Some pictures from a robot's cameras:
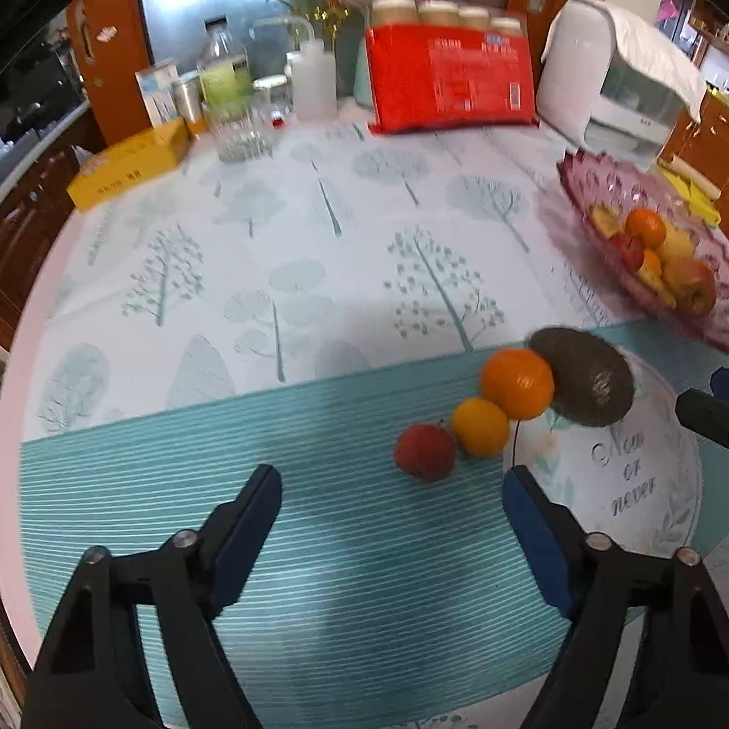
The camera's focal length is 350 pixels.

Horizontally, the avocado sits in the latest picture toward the right.
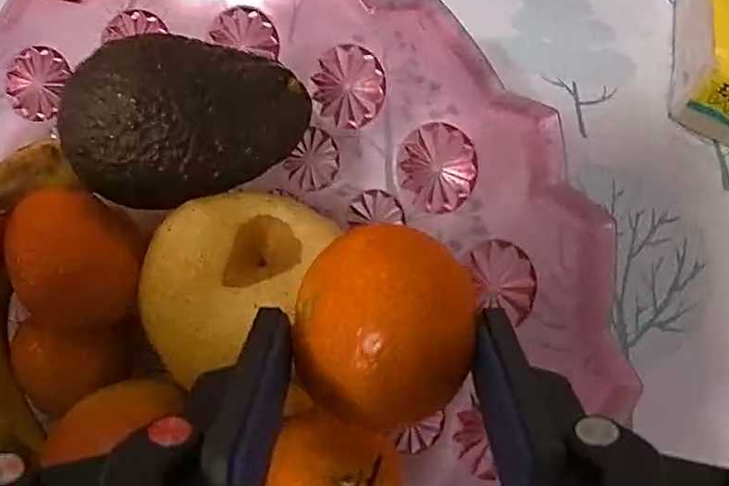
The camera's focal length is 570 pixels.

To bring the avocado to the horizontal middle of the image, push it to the right.
